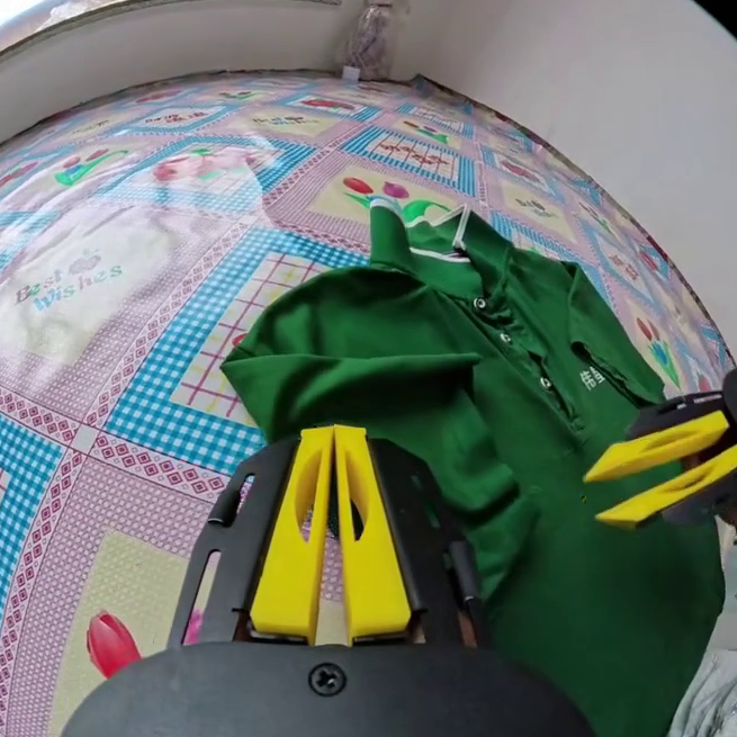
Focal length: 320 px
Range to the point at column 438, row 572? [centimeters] ~6.5 centimeters.
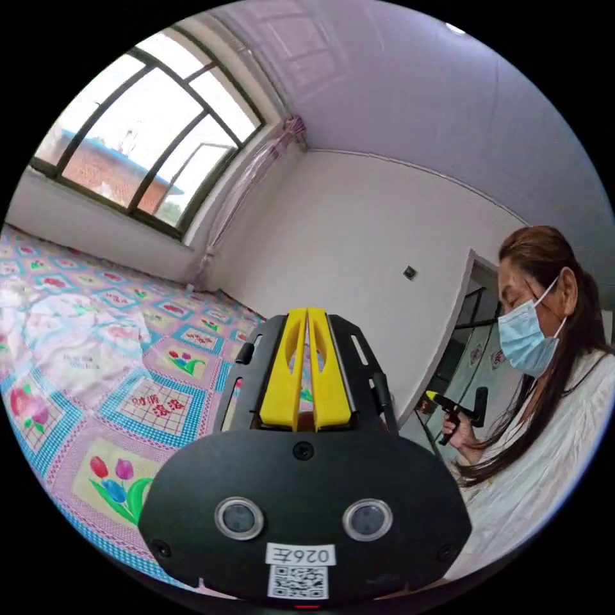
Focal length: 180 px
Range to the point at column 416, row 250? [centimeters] ~143.5 centimeters.
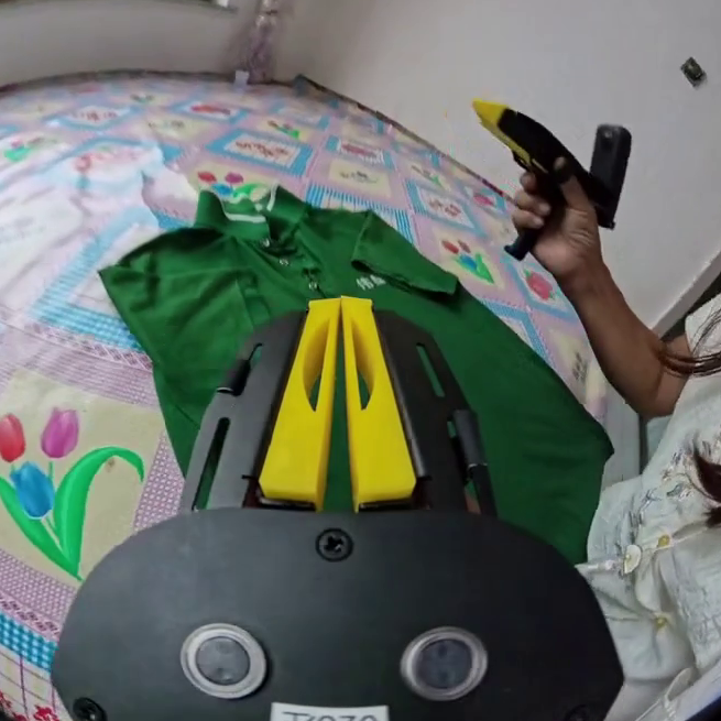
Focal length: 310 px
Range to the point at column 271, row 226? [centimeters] ~44.1 centimeters.
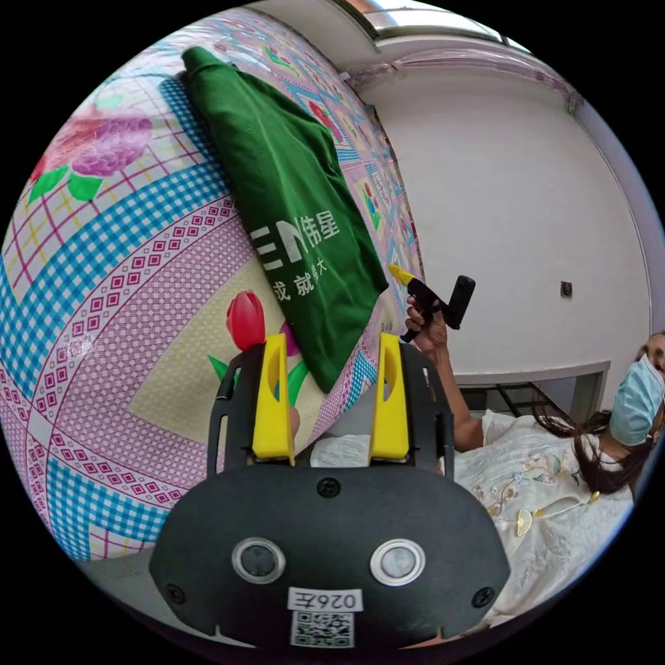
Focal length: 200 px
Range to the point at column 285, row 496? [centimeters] ~4.4 centimeters.
